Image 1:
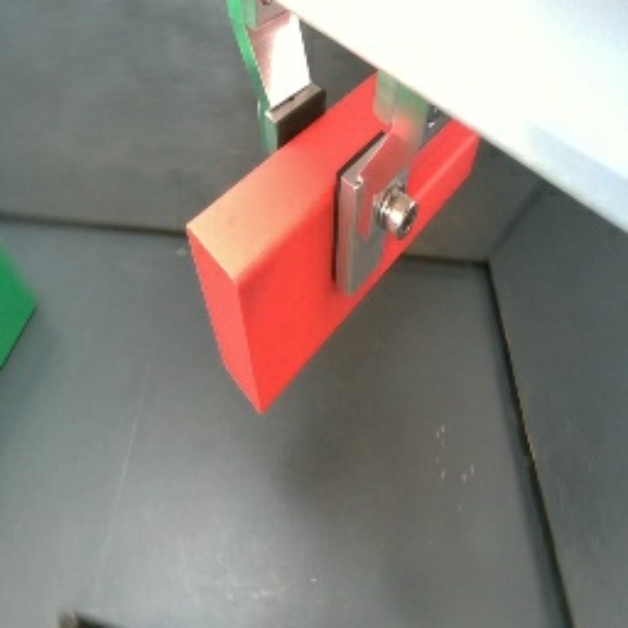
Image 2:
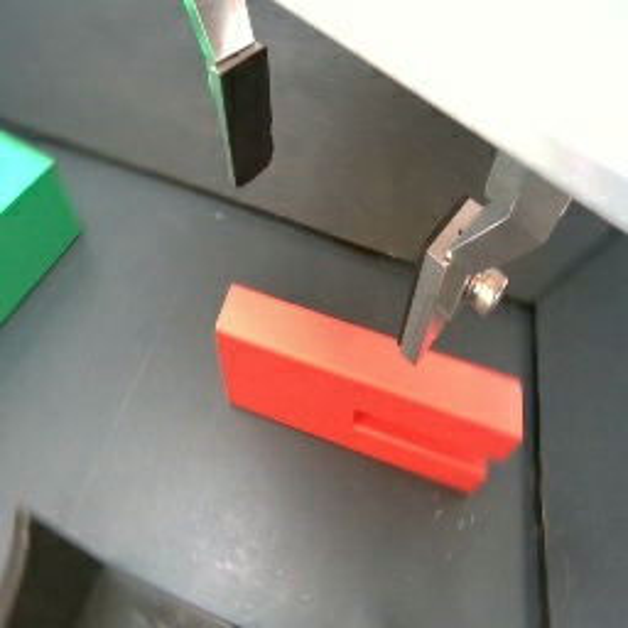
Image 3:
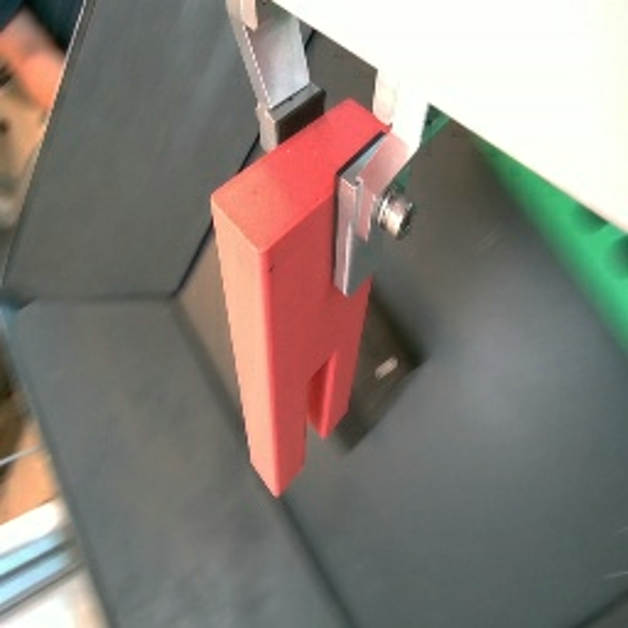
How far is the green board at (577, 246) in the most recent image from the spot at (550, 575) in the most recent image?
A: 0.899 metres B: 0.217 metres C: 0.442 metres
B

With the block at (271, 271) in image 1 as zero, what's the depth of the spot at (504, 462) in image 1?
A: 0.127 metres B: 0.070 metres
A

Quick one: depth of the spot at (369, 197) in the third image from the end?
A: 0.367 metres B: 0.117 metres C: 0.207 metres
B

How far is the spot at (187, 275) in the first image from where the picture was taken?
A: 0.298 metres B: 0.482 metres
A

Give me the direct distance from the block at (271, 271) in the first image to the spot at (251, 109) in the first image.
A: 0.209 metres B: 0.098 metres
A

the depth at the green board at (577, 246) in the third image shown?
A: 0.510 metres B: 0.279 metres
B

